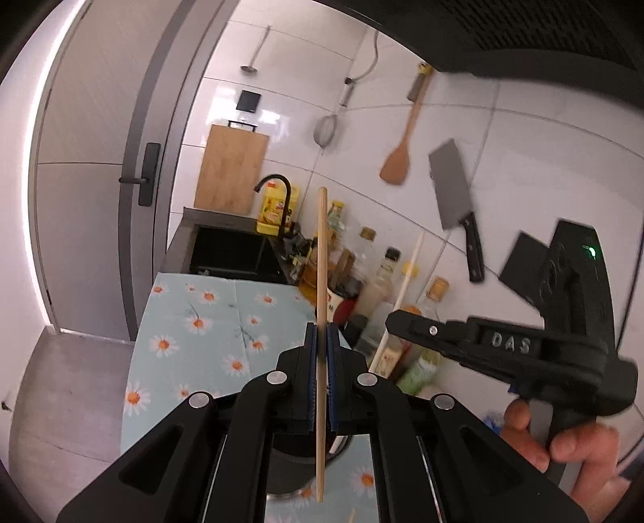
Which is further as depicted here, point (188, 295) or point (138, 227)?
point (138, 227)

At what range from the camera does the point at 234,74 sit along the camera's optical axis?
734mm

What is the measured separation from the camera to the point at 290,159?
1028 mm

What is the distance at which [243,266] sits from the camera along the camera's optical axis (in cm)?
109.0

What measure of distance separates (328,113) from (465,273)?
93.0 centimetres

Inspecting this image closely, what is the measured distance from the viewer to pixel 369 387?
74 millimetres

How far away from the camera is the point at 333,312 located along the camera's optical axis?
1.978 feet

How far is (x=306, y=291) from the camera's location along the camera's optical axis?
72.0 cm

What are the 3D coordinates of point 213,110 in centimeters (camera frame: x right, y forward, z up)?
(-44.9, 78.9, 64.5)

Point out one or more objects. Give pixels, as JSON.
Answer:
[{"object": "seemingly wooden chopstick", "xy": [320, 282]}]

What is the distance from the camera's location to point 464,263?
40.4 centimetres

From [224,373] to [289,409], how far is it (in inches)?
15.22

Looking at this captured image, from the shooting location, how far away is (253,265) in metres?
1.110

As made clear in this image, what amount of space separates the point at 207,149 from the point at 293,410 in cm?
105.3

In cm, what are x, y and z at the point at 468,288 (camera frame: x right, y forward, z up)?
(26.0, 39.1, -3.5)

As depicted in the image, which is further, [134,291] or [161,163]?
[134,291]

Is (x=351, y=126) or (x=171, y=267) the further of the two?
(x=351, y=126)

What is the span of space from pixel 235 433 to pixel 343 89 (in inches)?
47.60
